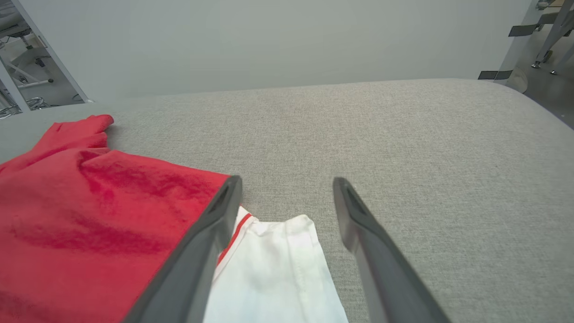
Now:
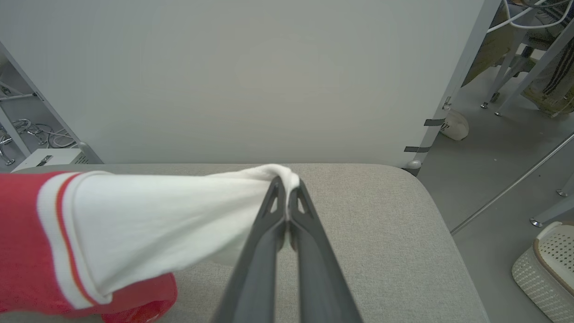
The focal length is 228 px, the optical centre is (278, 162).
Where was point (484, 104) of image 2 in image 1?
[536, 63]
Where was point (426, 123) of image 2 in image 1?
[511, 33]
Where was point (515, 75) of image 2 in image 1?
[566, 34]
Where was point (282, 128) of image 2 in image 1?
[322, 55]
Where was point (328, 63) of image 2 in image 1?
out of view
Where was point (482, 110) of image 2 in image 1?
[535, 69]
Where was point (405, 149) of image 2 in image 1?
[480, 76]
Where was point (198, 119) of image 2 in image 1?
[219, 51]
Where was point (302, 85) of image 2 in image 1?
out of view
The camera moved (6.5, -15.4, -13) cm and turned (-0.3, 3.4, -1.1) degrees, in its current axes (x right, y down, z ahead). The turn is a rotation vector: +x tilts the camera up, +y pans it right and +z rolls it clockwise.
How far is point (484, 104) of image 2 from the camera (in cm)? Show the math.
Same point in image 1: (536, 63)
Lens distortion: too large to triangulate
Estimated depth ~ 132.2 cm
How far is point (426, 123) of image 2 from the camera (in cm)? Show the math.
Same point in image 1: (511, 33)
Lens distortion: too large to triangulate
Estimated depth ~ 58.2 cm
